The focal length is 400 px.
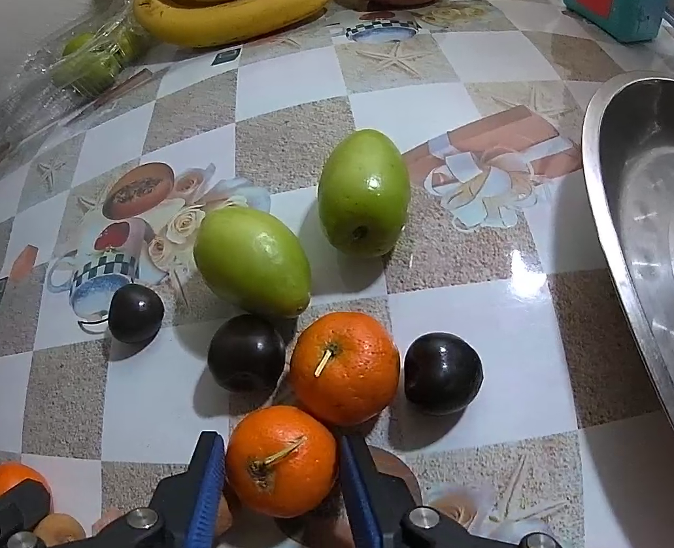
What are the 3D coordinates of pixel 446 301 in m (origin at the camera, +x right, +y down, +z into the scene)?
(0.042, 0.010, 0.151)

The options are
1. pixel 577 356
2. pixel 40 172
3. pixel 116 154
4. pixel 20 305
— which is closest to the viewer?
pixel 577 356

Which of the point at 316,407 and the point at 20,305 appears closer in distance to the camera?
the point at 316,407

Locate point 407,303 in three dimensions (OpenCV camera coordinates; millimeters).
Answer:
(27, 11, 153)

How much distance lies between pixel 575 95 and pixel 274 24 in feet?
0.696

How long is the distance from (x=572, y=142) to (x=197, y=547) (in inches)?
8.89

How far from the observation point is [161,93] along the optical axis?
0.852ft

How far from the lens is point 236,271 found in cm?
13.5

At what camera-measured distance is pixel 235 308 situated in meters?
0.166

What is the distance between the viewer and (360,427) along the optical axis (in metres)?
0.134

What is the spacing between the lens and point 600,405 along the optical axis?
0.120 meters

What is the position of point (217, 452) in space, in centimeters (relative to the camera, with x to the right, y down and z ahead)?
(-3.3, 5.0, 10.1)

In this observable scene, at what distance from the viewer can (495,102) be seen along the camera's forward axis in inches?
7.62

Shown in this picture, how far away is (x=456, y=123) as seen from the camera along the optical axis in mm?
190

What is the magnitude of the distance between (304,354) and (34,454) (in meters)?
0.163

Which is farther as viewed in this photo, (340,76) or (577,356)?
(340,76)

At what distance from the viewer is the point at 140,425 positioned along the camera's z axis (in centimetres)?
14.8

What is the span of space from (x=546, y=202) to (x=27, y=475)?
0.266 metres

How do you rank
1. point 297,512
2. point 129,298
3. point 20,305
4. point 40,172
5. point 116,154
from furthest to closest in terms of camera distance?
point 40,172 → point 116,154 → point 20,305 → point 129,298 → point 297,512

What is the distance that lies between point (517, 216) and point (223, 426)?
0.150 m

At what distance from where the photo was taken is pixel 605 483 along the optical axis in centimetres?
10.7

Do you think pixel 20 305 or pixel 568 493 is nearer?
pixel 568 493

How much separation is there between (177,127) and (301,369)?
189 millimetres
